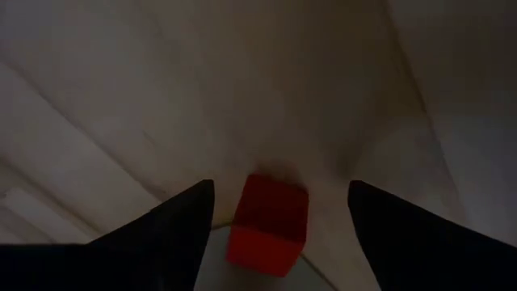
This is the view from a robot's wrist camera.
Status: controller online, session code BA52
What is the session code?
The session code is BA52.
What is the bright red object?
A red block
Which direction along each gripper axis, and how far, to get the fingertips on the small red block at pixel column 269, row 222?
Left 6 mm, then down 9 mm, then back 8 mm.
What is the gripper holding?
The gripper isn't holding anything.
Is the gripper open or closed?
Open
